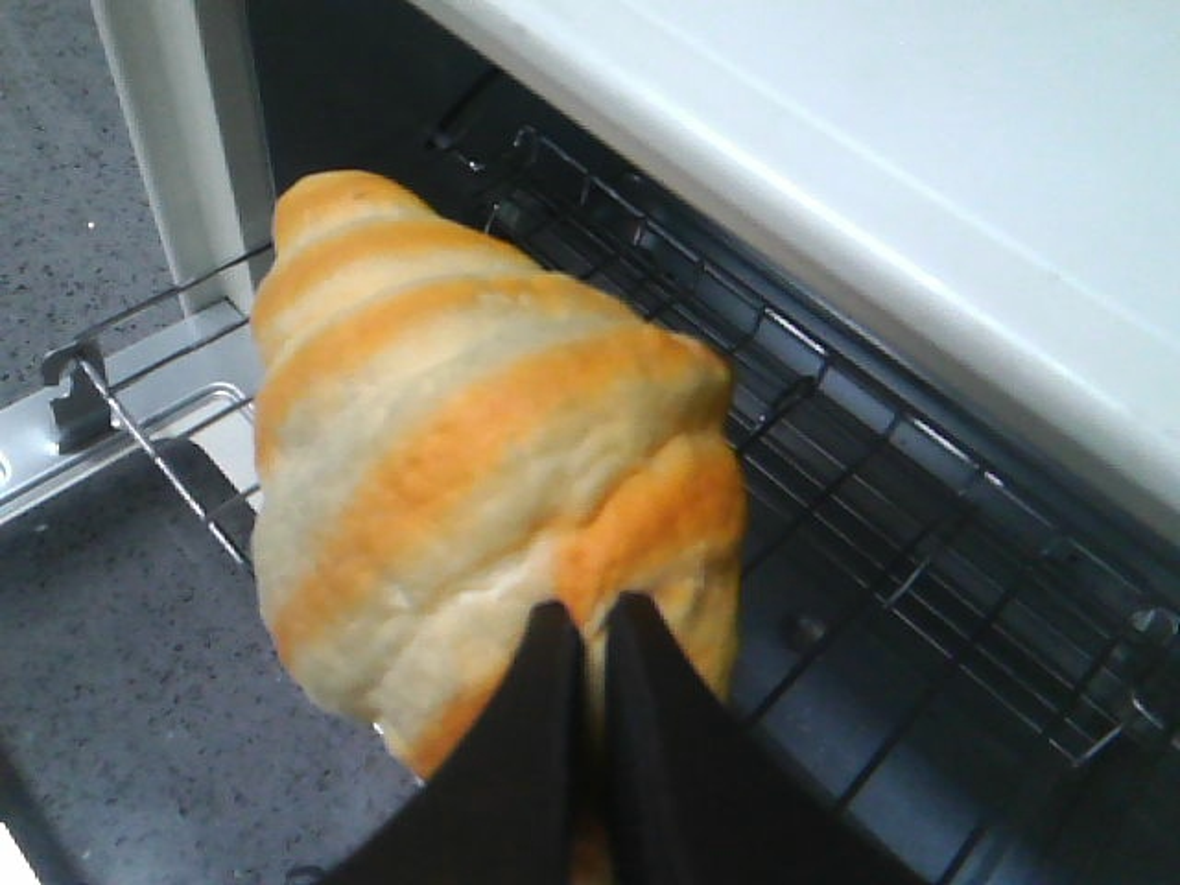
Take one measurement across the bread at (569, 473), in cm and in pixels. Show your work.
Physical size ≈ 6.5 cm
Endpoints: (260, 473), (738, 473)
Size in the image = 738 - 260 = 478 px
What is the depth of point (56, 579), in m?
0.262
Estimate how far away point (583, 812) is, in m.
0.098
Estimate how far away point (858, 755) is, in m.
0.235
